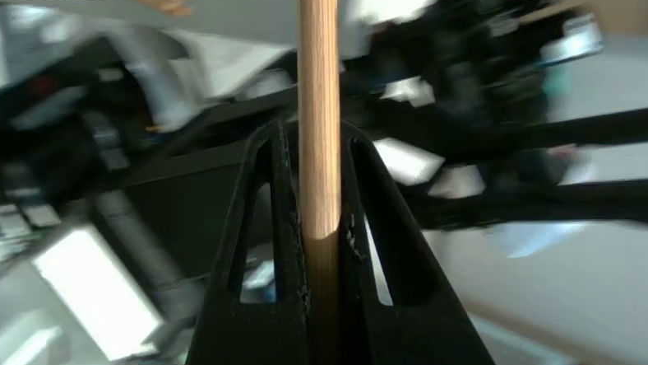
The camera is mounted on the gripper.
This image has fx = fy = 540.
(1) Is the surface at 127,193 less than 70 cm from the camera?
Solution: Yes.
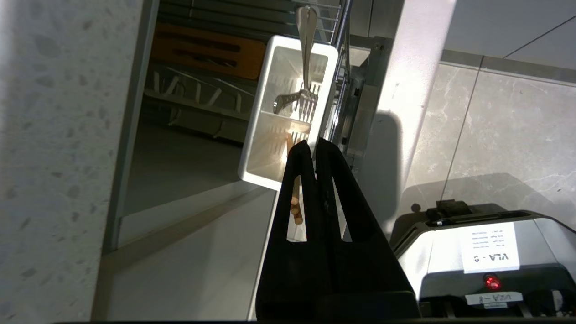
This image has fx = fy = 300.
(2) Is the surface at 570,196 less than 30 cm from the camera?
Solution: No.
